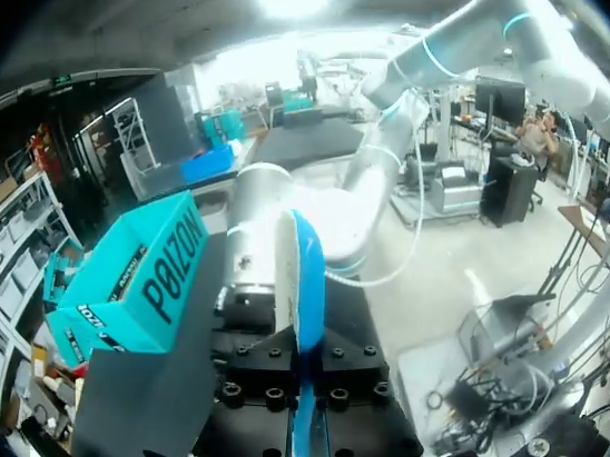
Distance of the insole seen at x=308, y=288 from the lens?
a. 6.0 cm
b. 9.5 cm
b
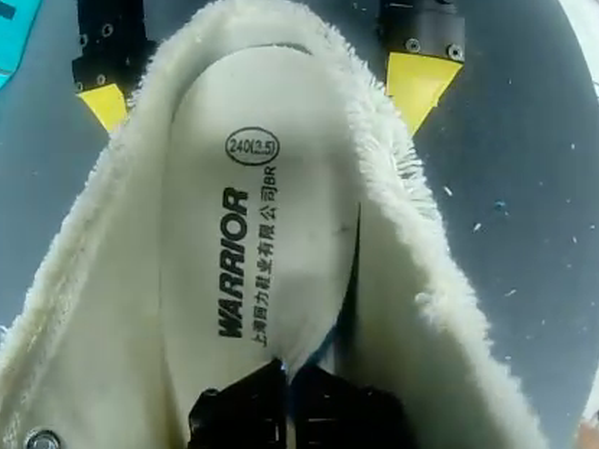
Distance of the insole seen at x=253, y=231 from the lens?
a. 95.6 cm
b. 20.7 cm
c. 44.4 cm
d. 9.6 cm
d
